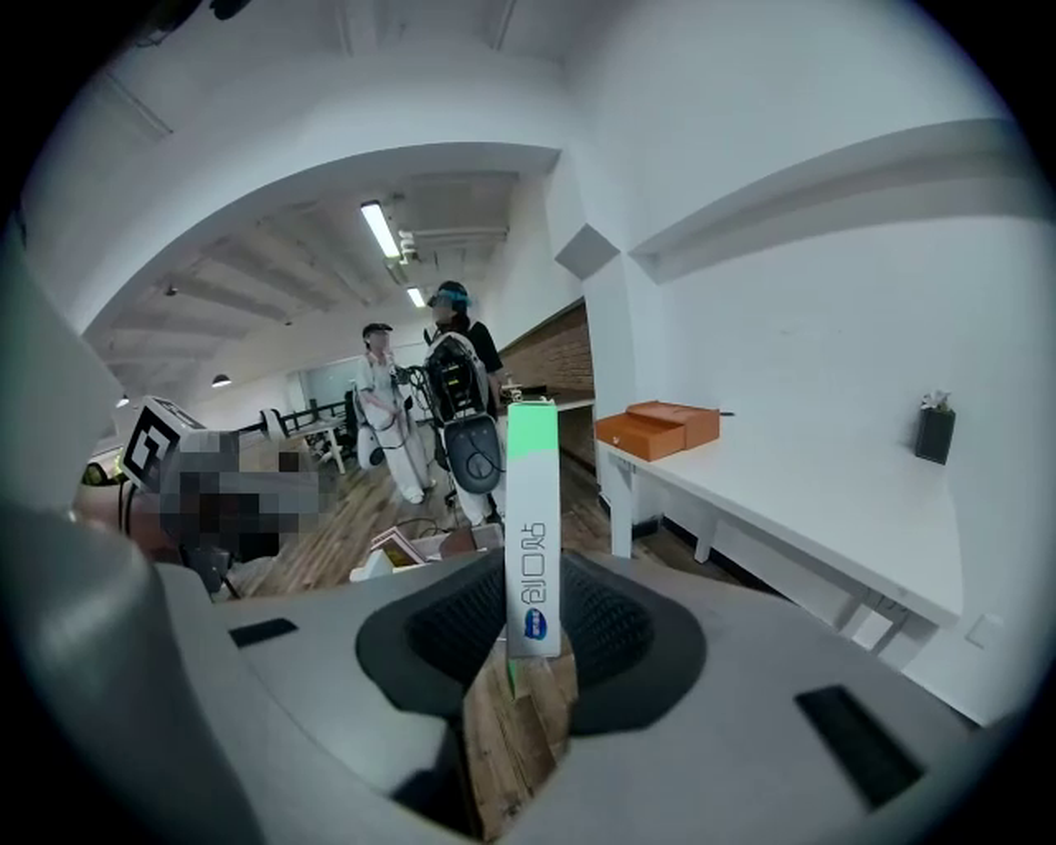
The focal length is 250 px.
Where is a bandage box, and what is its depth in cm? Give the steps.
Position in the image: (532, 547)
Edge pixels: (505, 530), (559, 529)
Apparent span = √((559 − 505)² + (530 − 529)²) = 54 px
True span ≈ 2.3 cm
Distance from the camera = focal length × true span / apparent span = 250 × 2.3 / 54 = 10.6 cm
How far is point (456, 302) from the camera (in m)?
1.386
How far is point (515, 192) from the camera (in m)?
2.379
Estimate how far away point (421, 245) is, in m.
2.831
